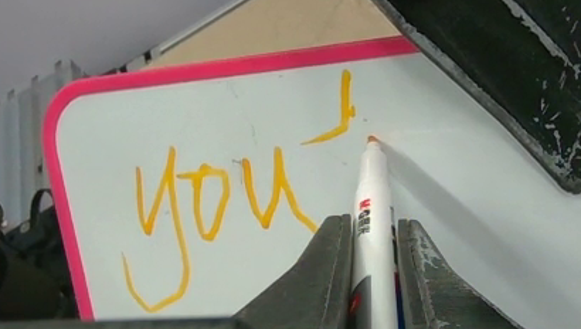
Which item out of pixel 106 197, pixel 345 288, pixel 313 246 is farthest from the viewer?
pixel 106 197

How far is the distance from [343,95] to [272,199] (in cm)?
4.4

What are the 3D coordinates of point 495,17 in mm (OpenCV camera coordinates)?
(51, -36, 146)

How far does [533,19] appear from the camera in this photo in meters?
0.143

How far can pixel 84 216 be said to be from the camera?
247 millimetres

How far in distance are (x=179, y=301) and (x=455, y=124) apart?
0.125 meters

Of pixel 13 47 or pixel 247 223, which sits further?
pixel 13 47

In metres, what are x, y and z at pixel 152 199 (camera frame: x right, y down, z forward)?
(-0.048, 0.012, 0.232)

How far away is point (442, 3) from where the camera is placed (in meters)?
0.148

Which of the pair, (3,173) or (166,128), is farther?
(3,173)

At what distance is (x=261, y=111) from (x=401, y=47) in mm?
52

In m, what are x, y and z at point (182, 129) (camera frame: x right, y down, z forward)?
(-0.036, -0.012, 0.218)

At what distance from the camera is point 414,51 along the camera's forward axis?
17.5cm

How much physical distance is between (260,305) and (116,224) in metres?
0.160

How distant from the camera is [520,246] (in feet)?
0.573

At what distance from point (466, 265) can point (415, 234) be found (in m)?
0.064

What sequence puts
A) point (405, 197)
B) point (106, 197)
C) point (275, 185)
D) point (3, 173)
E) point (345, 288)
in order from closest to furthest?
point (345, 288), point (405, 197), point (275, 185), point (106, 197), point (3, 173)

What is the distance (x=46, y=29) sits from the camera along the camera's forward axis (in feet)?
2.128

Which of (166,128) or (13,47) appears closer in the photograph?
(166,128)

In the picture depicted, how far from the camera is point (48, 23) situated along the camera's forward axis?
0.644 metres

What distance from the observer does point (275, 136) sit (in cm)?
20.3

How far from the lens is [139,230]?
23.8cm

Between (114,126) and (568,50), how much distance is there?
0.518 ft
